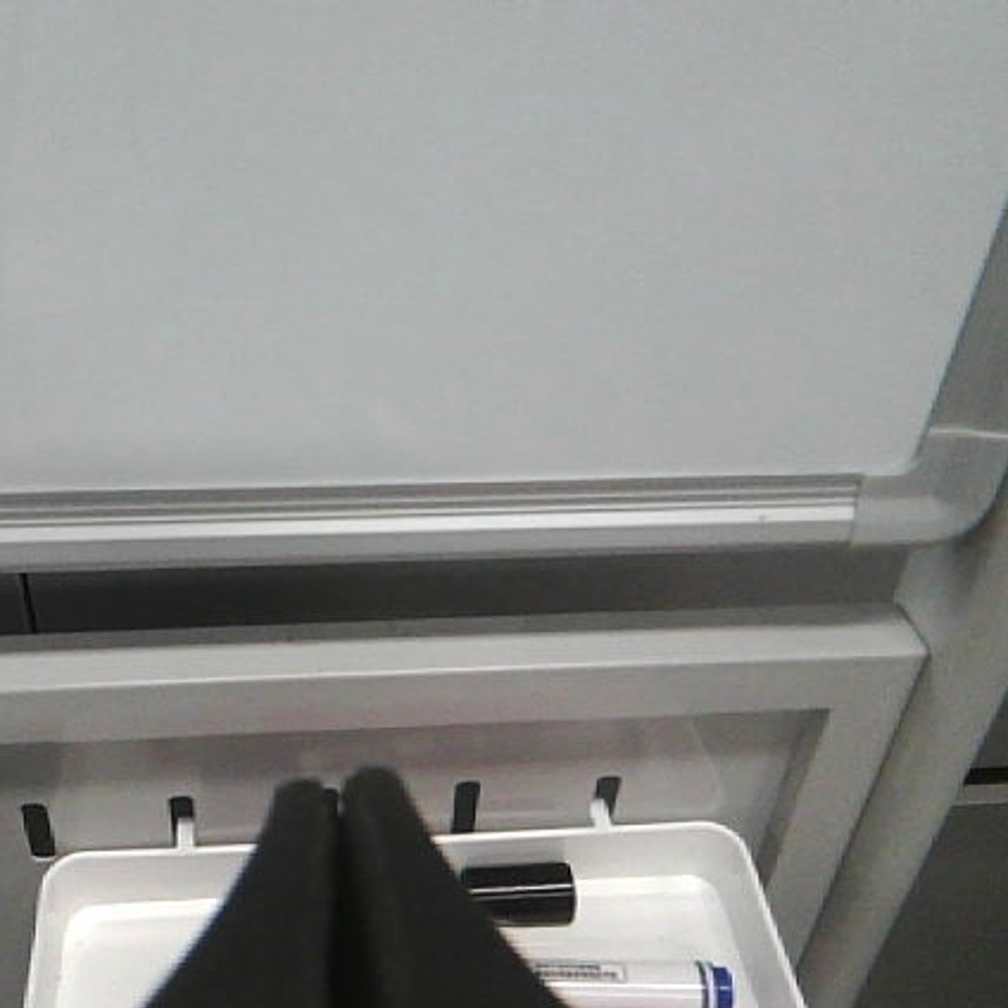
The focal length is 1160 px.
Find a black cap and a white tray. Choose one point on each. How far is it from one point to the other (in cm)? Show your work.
Black cap: pixel (524, 892), depth ≈ 33.2 cm
White tray: pixel (780, 1002), depth ≈ 30.4 cm
Offset in the image plane ≈ 6.5 cm
Depth offset = 33.2 - 30.4 = 2.8 cm
Distance = √(offset in the image plane² + depth offset²) = √(6.5² + 2.8²) = 7.1 cm
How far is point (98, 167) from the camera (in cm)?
20.7
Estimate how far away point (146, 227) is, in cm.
21.4
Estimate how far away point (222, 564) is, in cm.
25.6
